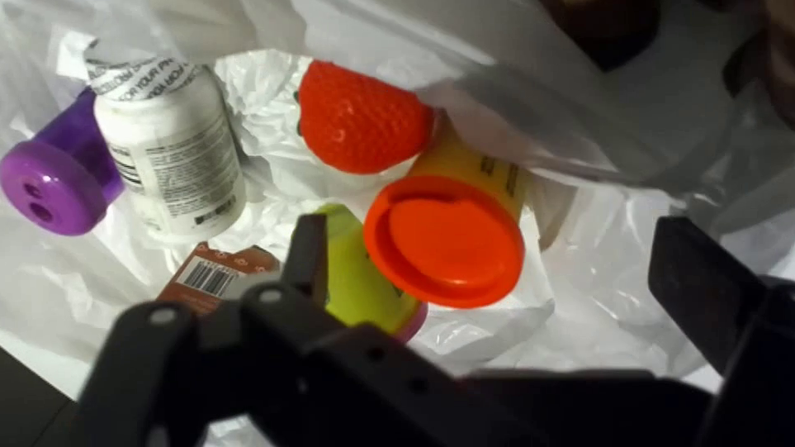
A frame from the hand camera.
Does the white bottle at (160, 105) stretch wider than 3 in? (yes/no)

No

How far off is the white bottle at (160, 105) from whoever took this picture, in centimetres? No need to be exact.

22

